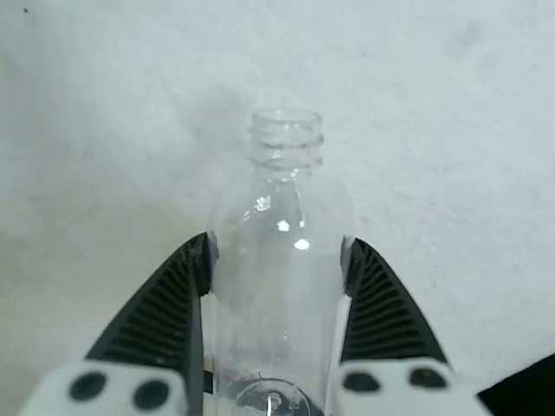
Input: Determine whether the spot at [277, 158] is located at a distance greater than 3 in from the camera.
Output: yes
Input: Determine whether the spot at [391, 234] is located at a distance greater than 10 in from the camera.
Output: no
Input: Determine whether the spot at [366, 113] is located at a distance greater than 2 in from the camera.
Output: yes
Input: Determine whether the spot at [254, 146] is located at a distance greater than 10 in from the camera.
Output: no
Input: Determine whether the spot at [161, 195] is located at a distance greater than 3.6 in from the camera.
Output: yes
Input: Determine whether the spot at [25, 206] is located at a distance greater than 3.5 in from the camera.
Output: yes
